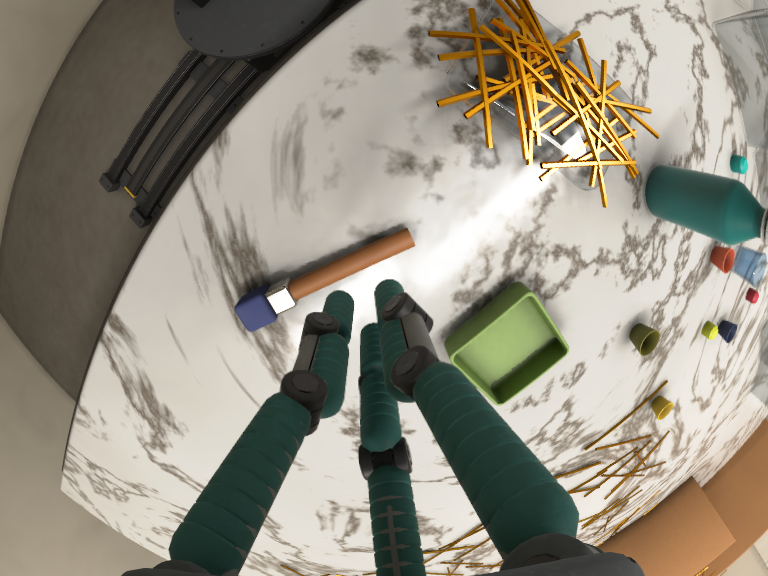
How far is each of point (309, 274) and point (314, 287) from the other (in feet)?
0.04

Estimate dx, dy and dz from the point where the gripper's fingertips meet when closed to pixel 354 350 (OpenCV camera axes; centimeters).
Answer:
(-1.8, 3.9, 11.9)

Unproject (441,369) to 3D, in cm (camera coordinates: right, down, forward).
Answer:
(1.5, 2.2, 8.5)

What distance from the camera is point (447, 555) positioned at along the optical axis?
50.8 centimetres

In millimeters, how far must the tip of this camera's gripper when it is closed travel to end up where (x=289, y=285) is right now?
99

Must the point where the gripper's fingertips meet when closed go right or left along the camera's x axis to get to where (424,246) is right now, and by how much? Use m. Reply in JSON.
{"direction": "right", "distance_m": 0.040}

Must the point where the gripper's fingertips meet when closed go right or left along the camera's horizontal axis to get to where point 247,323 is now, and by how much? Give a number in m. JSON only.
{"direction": "left", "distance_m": 0.099}

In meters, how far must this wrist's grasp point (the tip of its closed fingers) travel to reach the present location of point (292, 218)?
0.12

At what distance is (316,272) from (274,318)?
4.9cm

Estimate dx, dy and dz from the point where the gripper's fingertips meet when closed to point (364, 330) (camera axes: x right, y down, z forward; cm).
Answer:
(-0.2, 0.7, 1.0)

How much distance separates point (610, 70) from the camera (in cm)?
19.4

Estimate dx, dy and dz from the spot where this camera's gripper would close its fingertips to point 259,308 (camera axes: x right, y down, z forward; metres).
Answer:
(-0.087, -0.001, 0.070)

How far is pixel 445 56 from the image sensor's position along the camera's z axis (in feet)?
0.56

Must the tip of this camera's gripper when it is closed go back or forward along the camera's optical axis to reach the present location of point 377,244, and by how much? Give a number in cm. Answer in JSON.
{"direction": "forward", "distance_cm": 6.9}

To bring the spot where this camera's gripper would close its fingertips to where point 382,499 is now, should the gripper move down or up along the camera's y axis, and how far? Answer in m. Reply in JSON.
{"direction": "down", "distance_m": 0.054}

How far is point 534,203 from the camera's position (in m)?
0.24

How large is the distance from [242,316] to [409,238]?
14.1 centimetres

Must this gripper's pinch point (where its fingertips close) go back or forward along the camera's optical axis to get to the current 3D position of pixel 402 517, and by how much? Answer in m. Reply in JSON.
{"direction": "back", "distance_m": 0.079}

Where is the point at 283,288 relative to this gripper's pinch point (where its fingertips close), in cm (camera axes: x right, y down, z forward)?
(-6.7, -1.6, 6.9)

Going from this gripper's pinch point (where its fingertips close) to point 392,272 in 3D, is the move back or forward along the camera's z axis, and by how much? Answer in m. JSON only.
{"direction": "forward", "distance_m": 0.093}
